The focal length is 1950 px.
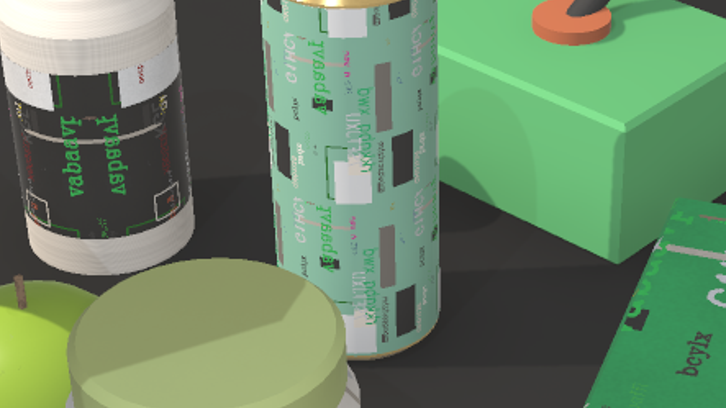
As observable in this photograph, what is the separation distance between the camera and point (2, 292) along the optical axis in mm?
566

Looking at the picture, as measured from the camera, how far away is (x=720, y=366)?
11.49 inches

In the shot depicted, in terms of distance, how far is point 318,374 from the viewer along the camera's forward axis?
1.336 feet

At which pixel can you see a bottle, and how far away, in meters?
[94, 84], 0.641 meters

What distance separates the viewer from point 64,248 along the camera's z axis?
0.678m

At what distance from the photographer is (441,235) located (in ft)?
2.284

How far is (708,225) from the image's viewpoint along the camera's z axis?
0.325m

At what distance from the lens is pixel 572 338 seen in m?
0.641

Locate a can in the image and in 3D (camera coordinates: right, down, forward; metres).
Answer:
(356, 125), at (-0.002, -0.023, 0.583)
